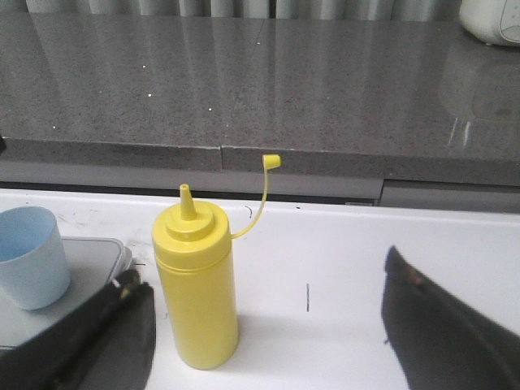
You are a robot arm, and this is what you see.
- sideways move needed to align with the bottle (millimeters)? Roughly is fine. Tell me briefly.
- Probably 52mm left.
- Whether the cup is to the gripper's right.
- No
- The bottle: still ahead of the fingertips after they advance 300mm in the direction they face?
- No
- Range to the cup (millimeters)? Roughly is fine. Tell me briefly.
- It's about 360mm away.
